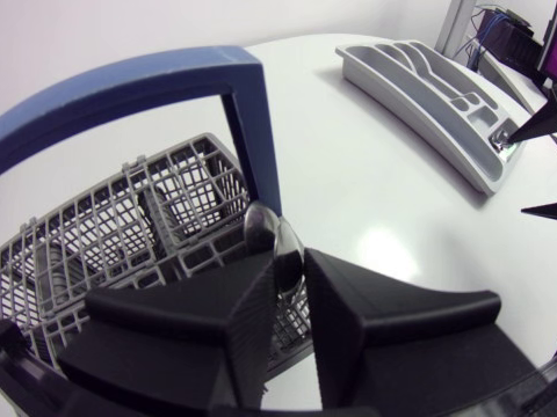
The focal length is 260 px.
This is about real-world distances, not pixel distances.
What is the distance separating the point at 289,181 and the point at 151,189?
182mm

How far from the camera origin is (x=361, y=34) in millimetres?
675

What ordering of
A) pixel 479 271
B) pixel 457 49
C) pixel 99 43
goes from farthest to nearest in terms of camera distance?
pixel 457 49
pixel 99 43
pixel 479 271

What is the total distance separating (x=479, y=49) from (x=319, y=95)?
3.528 ft

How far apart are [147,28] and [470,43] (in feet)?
4.458

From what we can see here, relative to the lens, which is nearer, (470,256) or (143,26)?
(470,256)

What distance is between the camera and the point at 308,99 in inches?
15.40

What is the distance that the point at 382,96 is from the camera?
379mm

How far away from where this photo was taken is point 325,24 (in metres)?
0.581

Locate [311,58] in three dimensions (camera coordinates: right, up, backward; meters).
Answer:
(0.066, 0.309, -0.476)

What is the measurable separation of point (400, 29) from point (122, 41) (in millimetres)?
931

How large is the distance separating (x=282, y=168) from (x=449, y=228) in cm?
21.9

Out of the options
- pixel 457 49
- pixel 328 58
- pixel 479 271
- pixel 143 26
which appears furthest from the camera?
pixel 457 49

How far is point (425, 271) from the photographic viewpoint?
0.243 metres

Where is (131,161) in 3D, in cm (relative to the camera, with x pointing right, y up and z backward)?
(-19.9, 6.0, -31.2)

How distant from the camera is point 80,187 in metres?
0.286

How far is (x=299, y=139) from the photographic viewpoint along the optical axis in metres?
0.339

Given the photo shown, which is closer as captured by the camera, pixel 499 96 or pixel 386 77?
pixel 386 77

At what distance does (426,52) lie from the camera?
18.53 inches

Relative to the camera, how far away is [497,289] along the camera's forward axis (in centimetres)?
22.4

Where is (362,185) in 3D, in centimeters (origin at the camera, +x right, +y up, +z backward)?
(10.0, 2.6, -30.1)

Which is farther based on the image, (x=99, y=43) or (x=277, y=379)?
(x=99, y=43)

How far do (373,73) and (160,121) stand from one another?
340 millimetres
